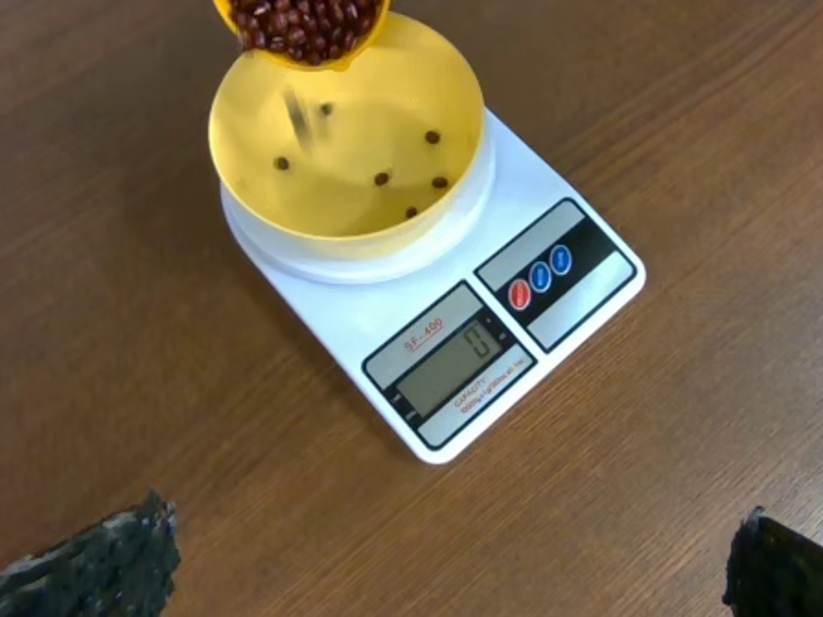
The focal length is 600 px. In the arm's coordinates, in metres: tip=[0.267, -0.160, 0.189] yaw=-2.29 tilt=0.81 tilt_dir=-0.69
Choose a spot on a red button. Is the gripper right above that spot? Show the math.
Red button: at (520, 288)
Where the gripper would land: (467, 549)
Error right in the image ≈ 0.027 m
Error up in the image ≈ 0.124 m
Image right, in the arm's axes = (cos(yaw), sin(yaw)) = (cos(-2.29), sin(-2.29)) = (-0.659, -0.752)
Image up, in the arm's axes = (-sin(yaw), cos(yaw)) = (0.752, -0.659)
Move = error right × image right + error up × image up = 0.027 × (-0.659, -0.752) + 0.124 × (0.752, -0.659) = (0.075, -0.102) m
New position = tip + move = (0.267, -0.160) + (0.075, -0.102) = (0.342, -0.262) m
Distance to move = √(0.075² + (-0.102)²) = 0.127 m
Lined up (within 0.02 m)? 0.127 ≥ 0.02, so no
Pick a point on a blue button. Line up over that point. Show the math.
Blue button: at (560, 255)
Where the gripper would land: (467, 549)
Error right in the image ≈ 0.048 m
Error up in the image ≈ 0.143 m
Image right, in the arm's axes = (cos(yaw), sin(yaw)) = (cos(-2.29), sin(-2.29)) = (-0.659, -0.752)
Image up, in the arm's axes = (-sin(yaw), cos(yaw)) = (0.752, -0.659)
Move = error right × image right + error up × image up = 0.048 × (-0.659, -0.752) + 0.143 × (0.752, -0.659) = (0.076, -0.130) m
New position = tip + move = (0.267, -0.160) + (0.076, -0.130) = (0.343, -0.290) m
Distance to move = √(0.076² + (-0.130)²) = 0.151 m
Already lined up (within 0.02 m)? 0.151 ≥ 0.02, so no
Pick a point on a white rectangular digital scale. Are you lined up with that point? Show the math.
White rectangular digital scale: at (446, 337)
Where the gripper would land: (467, 549)
Error right in the image ≈ -0.011 m
Error up in the image ≈ 0.097 m
Image right, in the arm's axes = (cos(yaw), sin(yaw)) = (cos(-2.29), sin(-2.29)) = (-0.659, -0.752)
Image up, in the arm's axes = (-sin(yaw), cos(yaw)) = (0.752, -0.659)
Move = error right × image right + error up × image up = -0.011 × (-0.659, -0.752) + 0.097 × (0.752, -0.659) = (0.080, -0.056) m
New position = tip + move = (0.267, -0.160) + (0.080, -0.056) = (0.347, -0.216) m
Distance to move = √(0.080² + (-0.056)²) = 0.098 m
Lined up (within 0.02 m)? 0.098 ≥ 0.02, so no
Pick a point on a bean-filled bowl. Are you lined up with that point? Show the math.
Bean-filled bowl: at (343, 146)
Where the gripper would land: (467, 549)
Error right in the image ≈ -0.063 m
Error up in the image ≈ 0.192 m
Image right, in the arm's axes = (cos(yaw), sin(yaw)) = (cos(-2.29), sin(-2.29)) = (-0.659, -0.752)
Image up, in the arm's axes = (-sin(yaw), cos(yaw)) = (0.752, -0.659)
Move = error right × image right + error up × image up = -0.063 × (-0.659, -0.752) + 0.192 × (0.752, -0.659) = (0.186, -0.079) m
New position = tip + move = (0.267, -0.160) + (0.186, -0.079) = (0.453, -0.239) m
Distance to move = √(0.186² + (-0.079)²) = 0.202 m
Lined up (within 0.02 m)? 0.202 ≥ 0.02, so no
